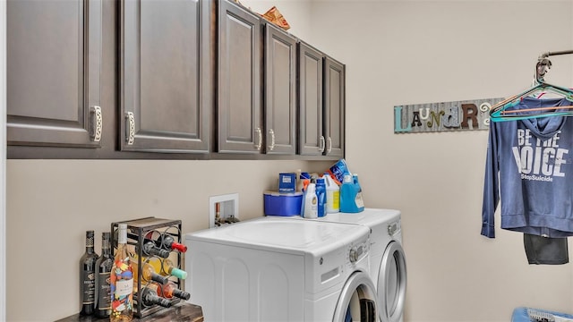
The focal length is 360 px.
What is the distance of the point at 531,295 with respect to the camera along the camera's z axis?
237cm

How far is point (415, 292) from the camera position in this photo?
272 cm

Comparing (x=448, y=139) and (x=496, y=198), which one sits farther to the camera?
(x=448, y=139)

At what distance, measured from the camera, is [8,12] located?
2.75 feet

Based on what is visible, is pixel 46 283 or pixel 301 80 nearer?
pixel 46 283

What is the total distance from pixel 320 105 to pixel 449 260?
144 cm

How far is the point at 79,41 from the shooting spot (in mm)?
1001

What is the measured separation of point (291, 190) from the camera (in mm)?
2445

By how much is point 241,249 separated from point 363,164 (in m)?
1.61

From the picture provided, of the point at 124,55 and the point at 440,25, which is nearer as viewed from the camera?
the point at 124,55

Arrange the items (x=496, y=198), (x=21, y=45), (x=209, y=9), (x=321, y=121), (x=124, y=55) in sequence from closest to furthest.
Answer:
(x=21, y=45), (x=124, y=55), (x=209, y=9), (x=496, y=198), (x=321, y=121)

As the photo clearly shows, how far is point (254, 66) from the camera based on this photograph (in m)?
1.82

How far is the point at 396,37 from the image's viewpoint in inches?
110

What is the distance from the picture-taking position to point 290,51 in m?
2.13

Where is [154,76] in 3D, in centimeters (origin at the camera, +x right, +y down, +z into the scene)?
(-45, -29, 124)

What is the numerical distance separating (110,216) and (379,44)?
2306 mm

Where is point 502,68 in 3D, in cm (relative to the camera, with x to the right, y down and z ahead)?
(144, -62, 243)

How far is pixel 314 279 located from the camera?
1.42 m

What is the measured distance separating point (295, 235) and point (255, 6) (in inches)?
59.5

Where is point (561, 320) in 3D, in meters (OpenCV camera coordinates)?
(1.62, 0.94, 2.14)

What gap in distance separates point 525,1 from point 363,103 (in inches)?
48.4

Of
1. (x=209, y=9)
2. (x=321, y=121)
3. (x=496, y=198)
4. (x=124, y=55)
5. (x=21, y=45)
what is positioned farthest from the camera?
(x=321, y=121)

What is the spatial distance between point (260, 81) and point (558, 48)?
6.22 ft
